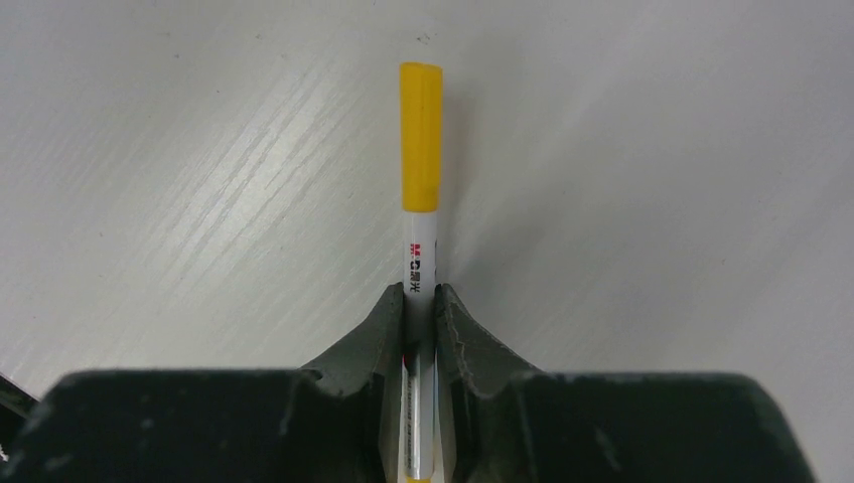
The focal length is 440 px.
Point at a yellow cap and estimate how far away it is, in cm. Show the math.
Position in the image: (419, 74)
Edges: (420, 63), (420, 211)
Size in pixels = 211 − 63 = 148 px
Actual size ≈ 4.0 cm
Distance = focal length × actual size ÷ size in pixels = 440 × 4.0 ÷ 148 = 11.9 cm
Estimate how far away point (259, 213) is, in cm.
14.9
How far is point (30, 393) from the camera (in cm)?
15.5
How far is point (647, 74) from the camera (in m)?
0.146
